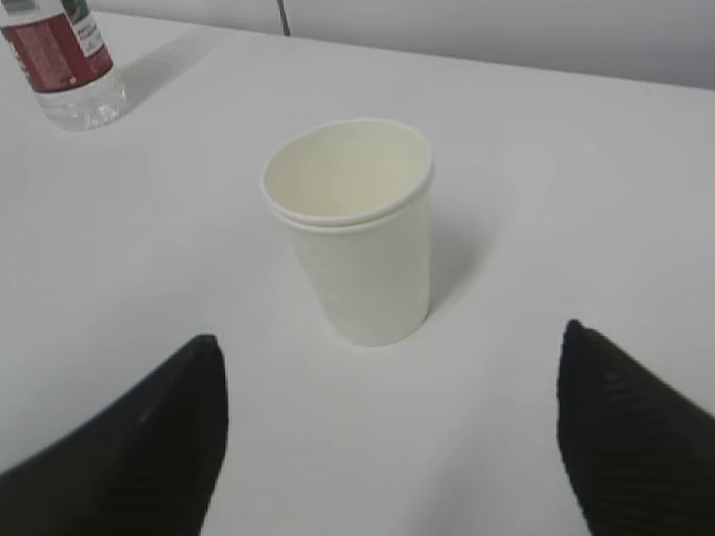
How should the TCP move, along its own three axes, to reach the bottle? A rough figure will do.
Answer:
24 centimetres to the left / 4 centimetres up / 37 centimetres forward.
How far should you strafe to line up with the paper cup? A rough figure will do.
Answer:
2 centimetres to the left.
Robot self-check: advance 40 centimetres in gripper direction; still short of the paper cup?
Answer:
No.
